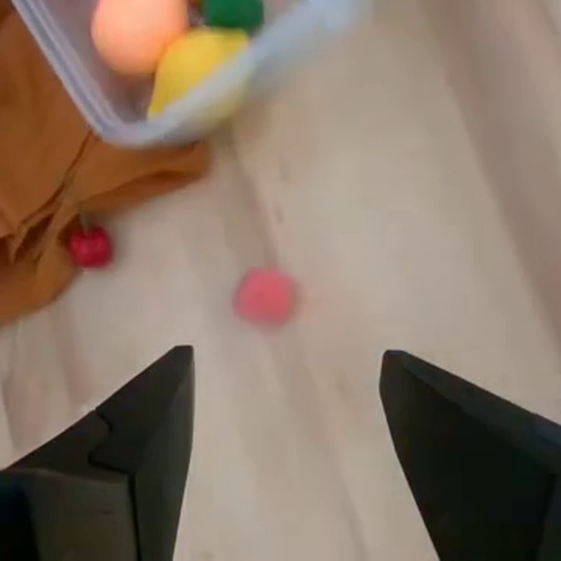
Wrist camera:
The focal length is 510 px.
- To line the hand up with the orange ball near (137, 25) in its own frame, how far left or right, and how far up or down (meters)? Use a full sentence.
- The alignment correction needed for the orange ball near (137, 25) in gripper coordinates is 0.058 meters left and 0.088 meters up.
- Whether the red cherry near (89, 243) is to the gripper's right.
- No.
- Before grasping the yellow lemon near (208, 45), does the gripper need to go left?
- Yes.
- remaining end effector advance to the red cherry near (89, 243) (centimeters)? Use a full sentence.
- Looking down the gripper's axis, the fingertips are behind the red cherry near (89, 243) by 17.1 centimeters.
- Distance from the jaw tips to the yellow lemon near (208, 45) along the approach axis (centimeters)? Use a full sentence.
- The fingertips would draw even with the yellow lemon near (208, 45) after a forward move of 17.6 centimeters.
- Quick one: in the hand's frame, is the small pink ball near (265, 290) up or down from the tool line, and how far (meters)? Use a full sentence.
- The up/down move of the end effector in its own frame that lines it up with the small pink ball near (265, 290) is 0.032 meters down.
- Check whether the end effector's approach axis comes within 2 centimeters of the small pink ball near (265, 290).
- No.
